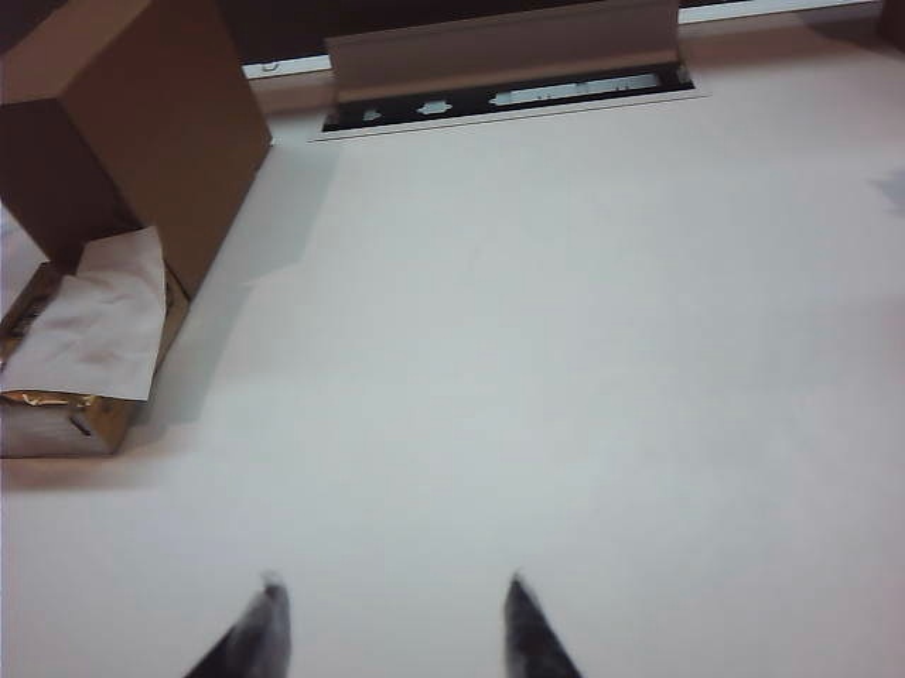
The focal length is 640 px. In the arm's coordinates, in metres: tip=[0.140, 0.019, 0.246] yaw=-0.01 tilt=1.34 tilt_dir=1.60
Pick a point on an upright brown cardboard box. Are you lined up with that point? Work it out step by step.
Upright brown cardboard box: at (120, 120)
Spot straight below the gripper: below the image
Gap right in the image ≈ -0.245 m
Gap up in the image ≈ 0.368 m
Image right, in the arm's axes = (cos(yaw), sin(yaw)) = (cos(-0.01), sin(-0.01)) = (1.000, -0.010)
Image up, in the arm's axes = (-sin(yaw), cos(yaw)) = (0.010, 1.000)
Move = gap right · image right + gap up · image up = -0.245 · (1.000, -0.010) + 0.368 · (0.010, 1.000) = (-0.241, 0.370) m
Goal = tip + move = (0.140, 0.019) + (-0.241, 0.370) = (-0.101, 0.389) m
Length of the move = √((-0.241)² + 0.370²) = 0.442 m
Lined up (within 0.02 m)? 0.442 ≥ 0.02, so no
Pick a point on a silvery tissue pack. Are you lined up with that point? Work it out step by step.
Silvery tissue pack: at (77, 353)
Spot straight below the gripper: below the image
Gap right in the image ≈ -0.265 m
Gap up in the image ≈ 0.234 m
Image right, in the arm's axes = (cos(yaw), sin(yaw)) = (cos(-0.01), sin(-0.01)) = (1.000, -0.010)
Image up, in the arm's axes = (-sin(yaw), cos(yaw)) = (0.010, 1.000)
Move = gap right · image right + gap up · image up = -0.265 · (1.000, -0.010) + 0.234 · (0.010, 1.000) = (-0.263, 0.237) m
Goal = tip + move = (0.140, 0.019) + (-0.263, 0.237) = (-0.123, 0.256) m
Length of the move = √((-0.263)² + 0.237²) = 0.354 m
Lined up (within 0.02 m)? 0.354 ≥ 0.02, so no
